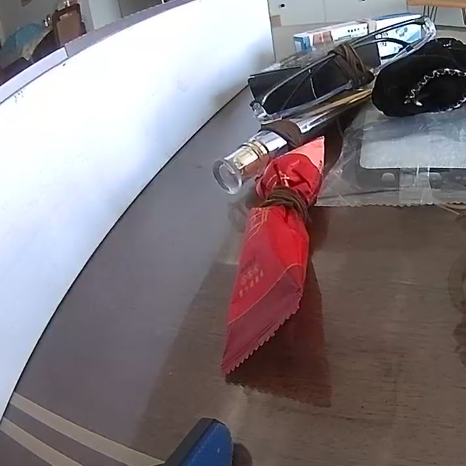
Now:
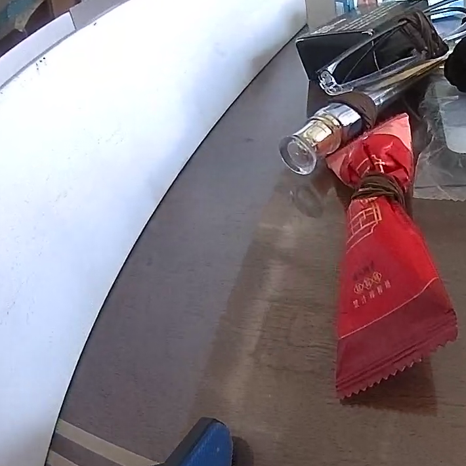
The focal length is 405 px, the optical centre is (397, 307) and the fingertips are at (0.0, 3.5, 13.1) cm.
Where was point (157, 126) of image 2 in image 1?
[118, 153]
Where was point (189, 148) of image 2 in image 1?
[148, 173]
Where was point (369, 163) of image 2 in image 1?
[276, 179]
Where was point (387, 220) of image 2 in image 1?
[274, 222]
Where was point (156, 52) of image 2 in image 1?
[120, 89]
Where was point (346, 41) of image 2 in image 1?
[289, 76]
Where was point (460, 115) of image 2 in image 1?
[379, 135]
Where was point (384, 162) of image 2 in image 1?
[289, 177]
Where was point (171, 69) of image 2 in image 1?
[134, 104]
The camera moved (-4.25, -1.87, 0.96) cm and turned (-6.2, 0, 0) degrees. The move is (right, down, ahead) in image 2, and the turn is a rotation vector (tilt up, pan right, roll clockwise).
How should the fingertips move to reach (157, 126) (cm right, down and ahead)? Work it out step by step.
In image 1: (118, 153)
Lens distortion: too large to triangulate
Depth by eye ≈ 16.0 cm
Right of the camera ≈ -11.9 cm
Down from the camera ≈ -9.0 cm
From the fingertips = (right, down, depth) − fingertips = (-11.9, -9.0, 16.0) − (0.0, 3.5, 13.1) = (-11.9, -12.5, 2.9) cm
Would closing now pinch that exact spot? no
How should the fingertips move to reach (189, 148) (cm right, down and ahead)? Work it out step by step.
In image 1: (148, 173)
Lens distortion: too large to triangulate
Depth by eye ≈ 19.5 cm
Right of the camera ≈ -11.8 cm
Down from the camera ≈ -9.1 cm
From the fingertips = (right, down, depth) − fingertips = (-11.8, -9.1, 19.5) − (0.0, 3.5, 13.1) = (-11.8, -12.6, 6.4) cm
Would closing now pinch that exact spot? no
